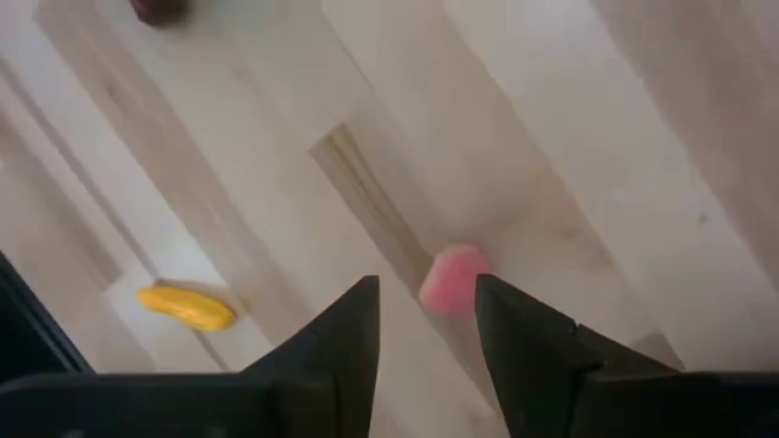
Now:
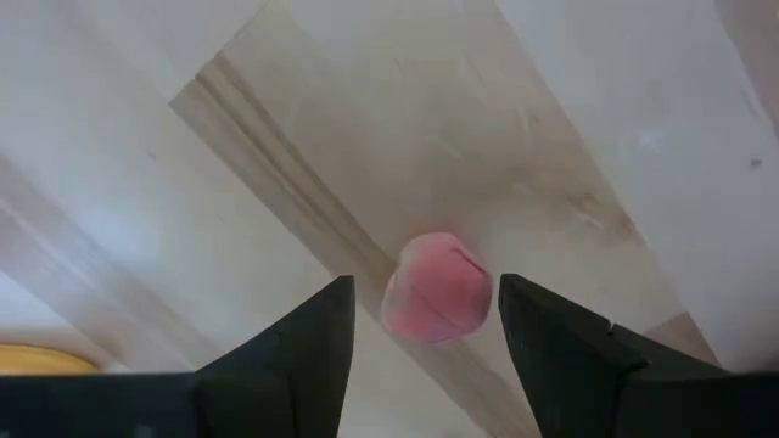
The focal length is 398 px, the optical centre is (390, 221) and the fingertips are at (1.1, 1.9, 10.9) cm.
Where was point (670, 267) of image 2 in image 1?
[643, 293]
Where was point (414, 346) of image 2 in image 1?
[441, 326]
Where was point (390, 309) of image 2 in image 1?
[425, 294]
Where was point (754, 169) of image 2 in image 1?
[702, 224]
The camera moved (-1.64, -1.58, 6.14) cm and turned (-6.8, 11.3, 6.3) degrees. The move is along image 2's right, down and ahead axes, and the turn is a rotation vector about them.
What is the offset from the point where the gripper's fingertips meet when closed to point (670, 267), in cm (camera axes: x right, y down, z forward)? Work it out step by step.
In image 1: (643, 293)
Lens distortion: small
Without the rotation = (643, 293) rotated by (6.8, -11.3, -6.3) degrees = (545, 219)
Shift in x = 545 − 670 = -125 px
Pixels from centre = 545 − 390 = 155 px
Depth = (focal length × move right − pixels from centre × move ahead) ÷ shift = (398 × (-1.64) − 155 × 6.14) ÷ (-125) = (-652.72 − 951.7) ÷ (-125) = -1604.42 ÷ (-125) = 12.8 cm
Right of the camera = (x − centre x) × depth ÷ focal length = (670 − 390) × 12.8 ÷ 398 = 9.0 cm
Down from the camera = (y − centre y) × depth ÷ focal length = (267 − 221) × 12.8 ÷ 398 = 1.5 cm
Offset = (right, down, depth) − fingertips = (9.0, 1.5, 12.8) − (1.1, 1.9, 10.9) = (7.9, -0.4, 1.9) cm
If I closed now, would that point be between the fingertips? no
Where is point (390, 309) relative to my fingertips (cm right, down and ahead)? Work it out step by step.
In image 1: (425, 294)
Lens distortion: small
Without the rotation = (425, 294) rotated by (6.8, -11.3, -6.3) degrees = (352, 246)
Shift in y = 246 − 309 = -63 px
Pixels from centre = 246 − 221 = 25 px
Depth = (focal length × move down − pixels from centre × move ahead) ÷ shift = (398 × (-1.58) − 25 × 6.14) ÷ (-63) = (-628.84 − 153.5) ÷ (-63) = -782.34 ÷ (-63) = 12.4 cm
Right of the camera = (x − centre x) × depth ÷ focal length = (390 − 390) × 12.4 ÷ 398 = 0.0 cm
Down from the camera = (y − centre y) × depth ÷ focal length = (309 − 221) × 12.4 ÷ 398 = 2.7 cm
Offset = (right, down, depth) − fingertips = (0.0, 2.7, 12.4) − (1.1, 1.9, 10.9) = (-1.1, 0.8, 1.5) cm
If I closed now, would that point be between the fingertips? maybe
